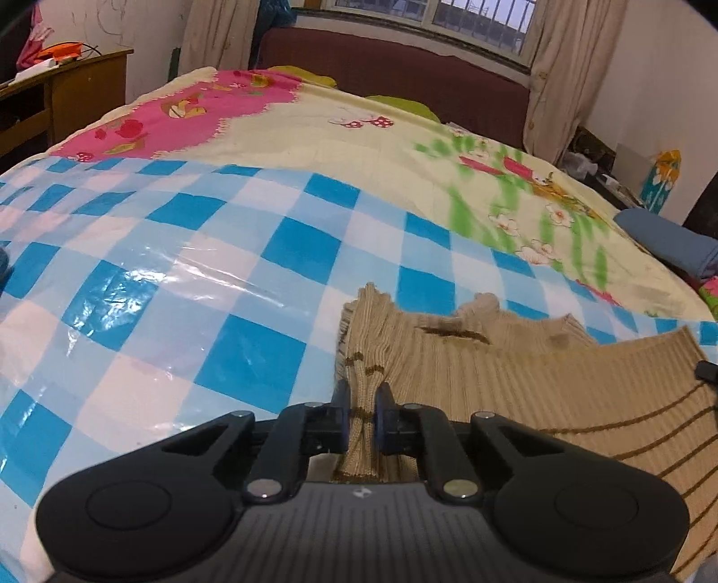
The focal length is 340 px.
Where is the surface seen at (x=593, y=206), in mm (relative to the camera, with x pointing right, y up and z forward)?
(666, 297, 759)

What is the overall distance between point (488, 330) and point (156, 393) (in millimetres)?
238

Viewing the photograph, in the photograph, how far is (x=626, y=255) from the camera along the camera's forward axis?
419mm

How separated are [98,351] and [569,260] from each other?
55.1cm

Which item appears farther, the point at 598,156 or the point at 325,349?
the point at 598,156

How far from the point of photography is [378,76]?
1.52 meters

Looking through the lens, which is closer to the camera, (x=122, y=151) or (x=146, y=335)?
(x=146, y=335)

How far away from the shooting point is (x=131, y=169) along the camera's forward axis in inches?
12.67

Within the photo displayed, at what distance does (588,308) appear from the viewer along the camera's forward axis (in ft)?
1.11

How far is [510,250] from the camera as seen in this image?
40.0 centimetres

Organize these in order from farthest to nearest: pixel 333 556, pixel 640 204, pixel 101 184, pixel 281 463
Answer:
pixel 640 204
pixel 101 184
pixel 281 463
pixel 333 556

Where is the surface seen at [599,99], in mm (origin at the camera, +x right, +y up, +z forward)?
(1529, 1354, 1410)

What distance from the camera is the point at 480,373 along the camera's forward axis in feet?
0.69

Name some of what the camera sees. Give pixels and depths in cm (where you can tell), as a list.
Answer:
- beige ribbed knit sweater [471, 372]: 20.7 cm
- blue-and-white checked plastic sheet [189, 251]: 22.5 cm
- folded blue cloth [664, 245]
- floral quilt [359, 135]

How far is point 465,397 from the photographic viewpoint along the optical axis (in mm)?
189

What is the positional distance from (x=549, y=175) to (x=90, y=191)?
1.00 m

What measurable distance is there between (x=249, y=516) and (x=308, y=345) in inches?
6.57

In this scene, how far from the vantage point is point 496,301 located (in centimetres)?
28.1
